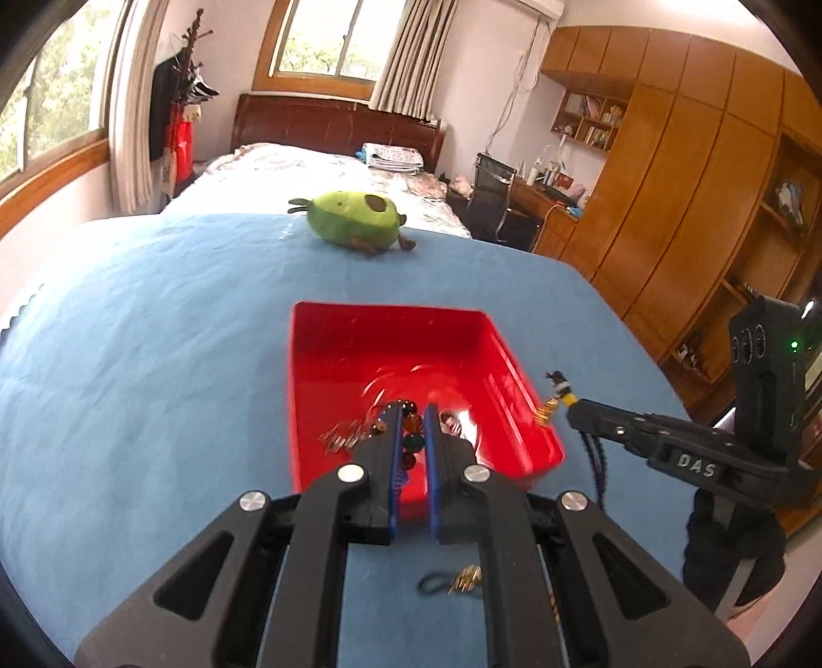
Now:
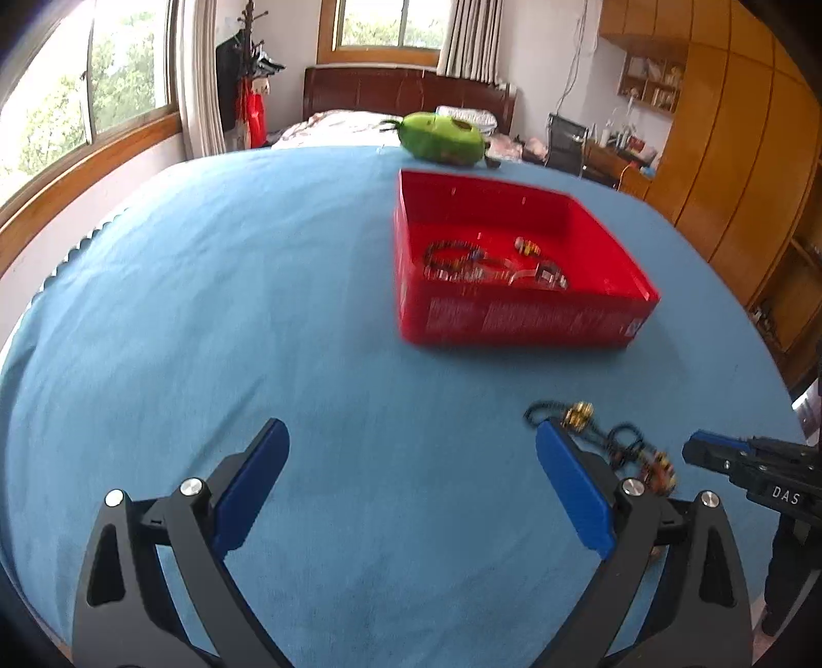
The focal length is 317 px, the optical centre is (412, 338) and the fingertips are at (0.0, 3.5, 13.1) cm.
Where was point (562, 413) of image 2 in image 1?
[452, 580]
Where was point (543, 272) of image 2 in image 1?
[445, 419]
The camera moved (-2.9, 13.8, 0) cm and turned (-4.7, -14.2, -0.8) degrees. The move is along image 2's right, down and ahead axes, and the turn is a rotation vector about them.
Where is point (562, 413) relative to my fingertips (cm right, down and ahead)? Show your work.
Match in image 1: (452, 580)
Lens distortion: too large to triangulate
Depth ≈ 22.4 cm
Right of the camera ≈ 11.8 cm
Down from the camera ≈ 5.9 cm
Offset = (right, down, depth) − fingertips = (11.8, 5.9, 22.4) − (0.0, 3.5, 13.1) = (11.8, 2.4, 9.3) cm
If I closed now, would that point be between the fingertips? no
